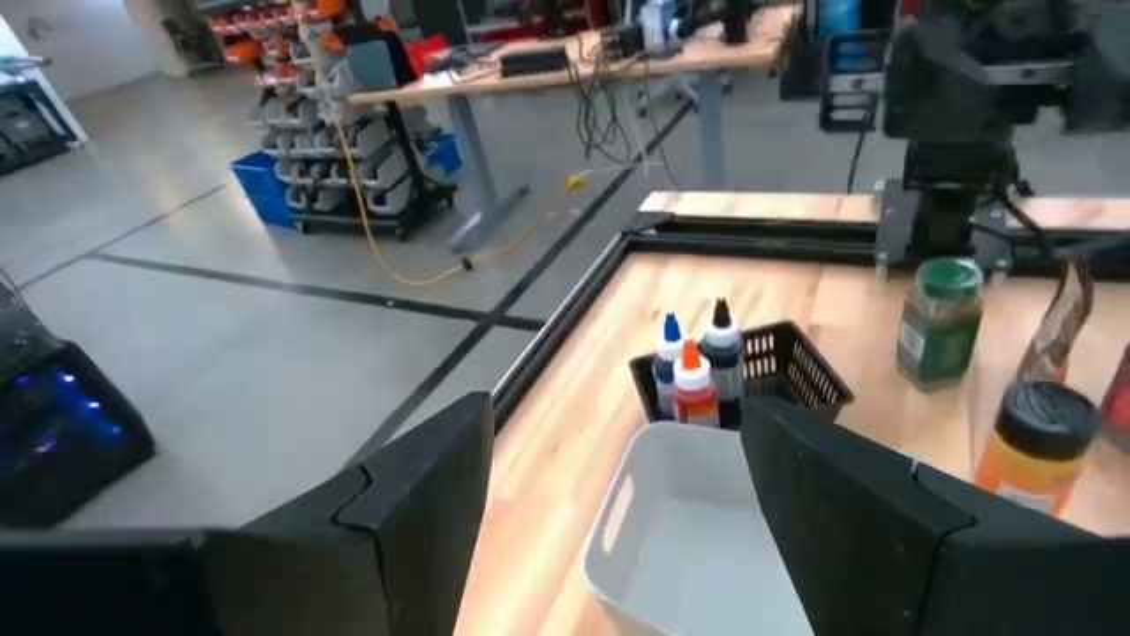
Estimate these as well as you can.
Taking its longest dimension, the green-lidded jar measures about 4.4 inches.
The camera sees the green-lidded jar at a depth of 17.8 inches.
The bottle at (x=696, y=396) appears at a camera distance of 17.0 inches.
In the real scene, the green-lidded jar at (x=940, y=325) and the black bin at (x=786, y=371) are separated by 5.1 inches, point to point.
